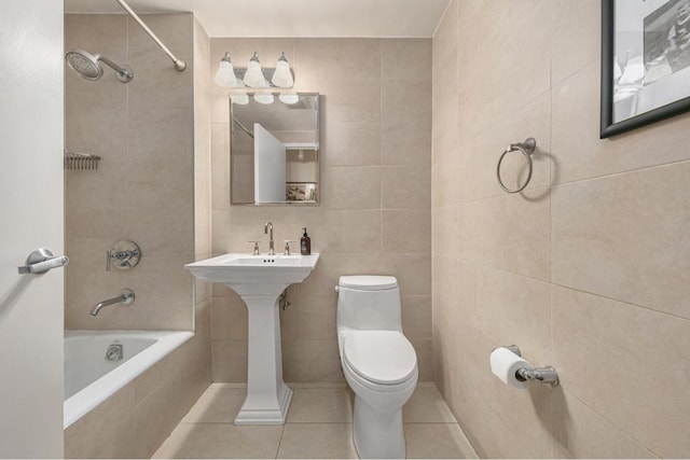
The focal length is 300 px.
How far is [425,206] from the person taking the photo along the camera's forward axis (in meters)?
2.06

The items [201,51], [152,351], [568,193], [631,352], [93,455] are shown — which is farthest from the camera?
[201,51]

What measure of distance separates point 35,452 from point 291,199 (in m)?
1.56

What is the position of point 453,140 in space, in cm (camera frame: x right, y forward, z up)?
(60, 168, 49)

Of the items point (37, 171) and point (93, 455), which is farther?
point (93, 455)

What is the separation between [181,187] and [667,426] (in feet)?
7.00

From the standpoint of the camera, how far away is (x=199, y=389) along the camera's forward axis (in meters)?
1.89

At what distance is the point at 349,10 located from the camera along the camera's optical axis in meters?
1.79

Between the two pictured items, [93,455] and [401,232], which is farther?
[401,232]

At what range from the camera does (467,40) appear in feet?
4.90

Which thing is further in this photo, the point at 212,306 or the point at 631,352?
the point at 212,306

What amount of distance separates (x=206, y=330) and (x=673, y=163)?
223cm

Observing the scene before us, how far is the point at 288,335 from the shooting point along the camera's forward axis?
2.07m

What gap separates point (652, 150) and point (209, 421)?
2.09 metres

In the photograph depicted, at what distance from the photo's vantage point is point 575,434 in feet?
2.68

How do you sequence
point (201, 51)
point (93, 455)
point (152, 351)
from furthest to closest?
point (201, 51) → point (152, 351) → point (93, 455)

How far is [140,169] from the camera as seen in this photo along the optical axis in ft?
5.99

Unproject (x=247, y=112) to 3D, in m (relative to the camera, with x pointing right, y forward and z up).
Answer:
(-0.65, 2.04, 0.79)

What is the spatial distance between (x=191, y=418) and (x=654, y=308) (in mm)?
2023

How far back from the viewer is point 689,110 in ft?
1.77

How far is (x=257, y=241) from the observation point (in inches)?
81.3

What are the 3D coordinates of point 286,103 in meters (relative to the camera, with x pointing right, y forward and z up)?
(-0.39, 2.04, 0.85)

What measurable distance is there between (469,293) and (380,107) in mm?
1315
